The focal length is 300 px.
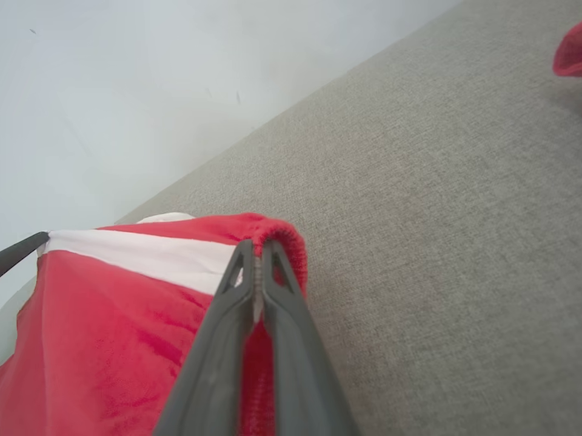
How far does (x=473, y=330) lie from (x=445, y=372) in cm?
1.6

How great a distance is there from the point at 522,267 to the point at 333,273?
0.069 metres

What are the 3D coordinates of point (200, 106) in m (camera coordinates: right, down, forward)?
(-0.140, -0.173, 0.449)

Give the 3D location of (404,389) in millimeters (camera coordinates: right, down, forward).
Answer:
(37, 56, 99)

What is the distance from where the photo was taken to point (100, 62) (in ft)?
1.276

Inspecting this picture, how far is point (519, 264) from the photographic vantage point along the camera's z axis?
0.342 ft

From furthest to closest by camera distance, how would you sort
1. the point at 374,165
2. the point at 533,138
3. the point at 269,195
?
the point at 269,195, the point at 374,165, the point at 533,138

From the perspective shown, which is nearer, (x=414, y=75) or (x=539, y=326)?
(x=539, y=326)

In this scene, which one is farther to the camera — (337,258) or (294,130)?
(294,130)

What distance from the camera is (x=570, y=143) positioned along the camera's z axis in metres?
0.120

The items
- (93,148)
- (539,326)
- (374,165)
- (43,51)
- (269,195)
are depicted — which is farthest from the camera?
(93,148)

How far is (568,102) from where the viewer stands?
0.132 meters

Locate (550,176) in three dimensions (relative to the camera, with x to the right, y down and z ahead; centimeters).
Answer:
(9.9, -1.6, 11.7)

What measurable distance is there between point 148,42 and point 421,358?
465 millimetres

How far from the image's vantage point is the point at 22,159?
47.5cm

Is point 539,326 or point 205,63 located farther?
point 205,63

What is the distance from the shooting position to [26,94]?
0.405 m

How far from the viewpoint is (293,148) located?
0.228 meters

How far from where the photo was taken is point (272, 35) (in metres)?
0.393

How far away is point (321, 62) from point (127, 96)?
0.293 metres

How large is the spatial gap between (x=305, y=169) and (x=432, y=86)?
0.094 m

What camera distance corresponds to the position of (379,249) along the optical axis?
13.3 centimetres

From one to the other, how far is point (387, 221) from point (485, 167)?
1.85 inches
